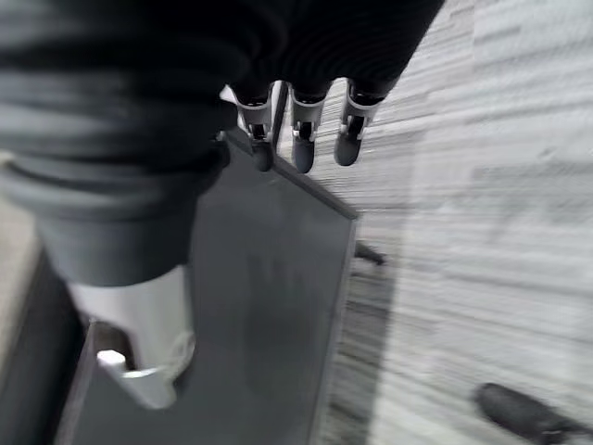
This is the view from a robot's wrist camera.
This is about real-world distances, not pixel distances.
Can you measure the point at (134, 72) to the point at (363, 417)? No need to be exact.
about 74 cm
Can you measure the point at (313, 133) to the point at (469, 288)? No need to be exact.
about 54 cm
Can you measure the point at (73, 218) to the point at (130, 269)? No need to be exact.
about 2 cm
How far from the camera would you say the point at (469, 288) is? No need to be exact.
about 55 cm
farther from camera: the point at (130, 269) or the point at (363, 417)?
the point at (363, 417)
